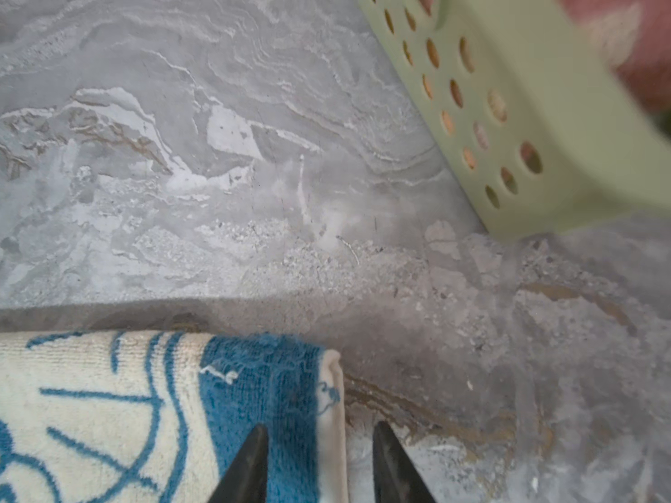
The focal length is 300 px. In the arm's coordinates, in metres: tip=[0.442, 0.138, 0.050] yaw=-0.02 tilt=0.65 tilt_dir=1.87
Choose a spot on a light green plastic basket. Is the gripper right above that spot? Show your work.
Light green plastic basket: at (553, 108)
Where the gripper would land: (325, 427)
Offset right in the picture ≈ 0.048 m
Offset up in the picture ≈ 0.064 m
Picture right, in the arm's axes = (cos(yaw), sin(yaw)) = (cos(-0.02), sin(-0.02)) = (1.000, -0.020)
Picture up, in the arm's axes = (-sin(yaw), cos(yaw)) = (0.020, 1.000)
Move = offset right * picture right + offset up * picture up = 0.048 * (1.000, -0.020) + 0.064 * (0.020, 1.000) = (0.049, 0.063) m
New position = tip + move = (0.442, 0.138) + (0.049, 0.063) = (0.491, 0.201) m
Distance to move = sqrt(0.049^2 + 0.063^2) = 0.080 m
Lined up (within 0.02 m)? 0.080 >= 0.02, so no
